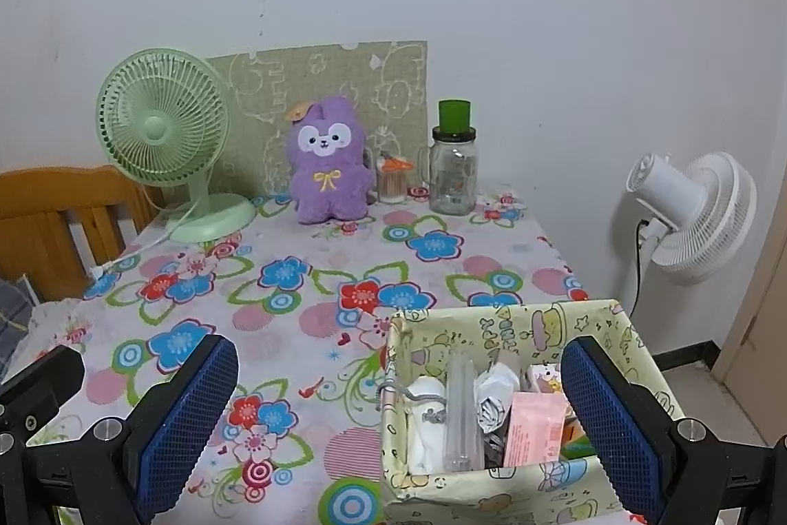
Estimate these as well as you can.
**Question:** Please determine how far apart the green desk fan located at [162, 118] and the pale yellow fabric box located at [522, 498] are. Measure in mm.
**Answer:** My estimate is 608 millimetres.

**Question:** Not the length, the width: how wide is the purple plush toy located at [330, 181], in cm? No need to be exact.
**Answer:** Roughly 13 centimetres.

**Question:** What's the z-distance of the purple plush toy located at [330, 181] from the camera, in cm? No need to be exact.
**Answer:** About 69 centimetres.

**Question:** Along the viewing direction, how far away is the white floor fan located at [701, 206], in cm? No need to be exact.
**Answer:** That's 68 centimetres.

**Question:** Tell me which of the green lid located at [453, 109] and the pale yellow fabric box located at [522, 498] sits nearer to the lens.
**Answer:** That's the pale yellow fabric box.

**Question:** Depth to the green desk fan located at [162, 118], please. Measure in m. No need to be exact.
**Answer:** About 0.53 metres.

